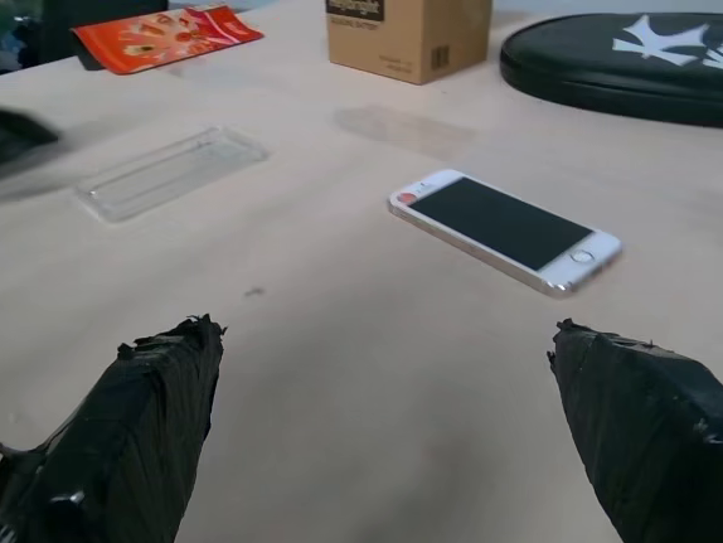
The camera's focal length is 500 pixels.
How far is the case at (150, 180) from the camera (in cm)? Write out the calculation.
Real size ≈ 12.8 cm
Opposite edges: (87, 208), (248, 139)
Size in the image = √((248 − 87)² + (208 − 139)²) = 175 px
Depth = focal length × real size / size in the image = 500 × 12.8 / 175 = 36.6 cm
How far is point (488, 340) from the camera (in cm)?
20.1
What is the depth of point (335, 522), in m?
0.146
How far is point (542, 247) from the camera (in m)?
0.241
